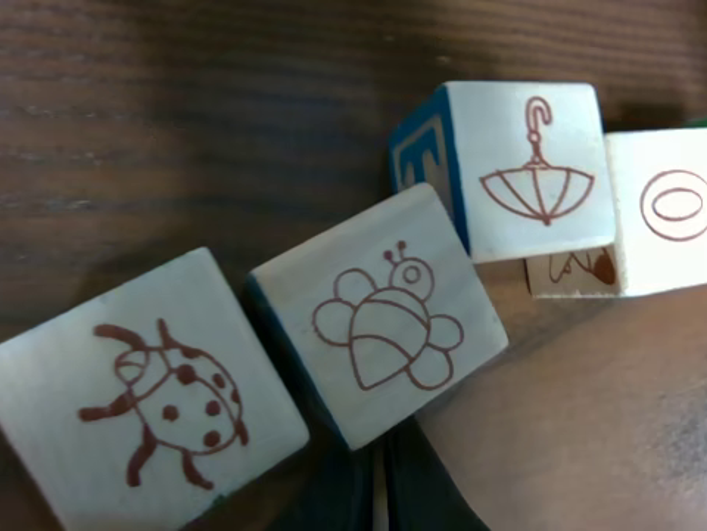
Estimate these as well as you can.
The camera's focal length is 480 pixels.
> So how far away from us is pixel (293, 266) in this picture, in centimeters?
Estimated at 6.9 cm.
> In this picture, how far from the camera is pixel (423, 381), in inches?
2.8 in from the camera.
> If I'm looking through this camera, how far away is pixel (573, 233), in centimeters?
About 8.0 cm.
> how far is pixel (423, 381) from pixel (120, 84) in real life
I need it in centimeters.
About 7.7 cm apart.
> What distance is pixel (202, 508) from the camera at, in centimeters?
I'd estimate 6.2 cm.
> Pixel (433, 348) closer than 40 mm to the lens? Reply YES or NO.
NO.
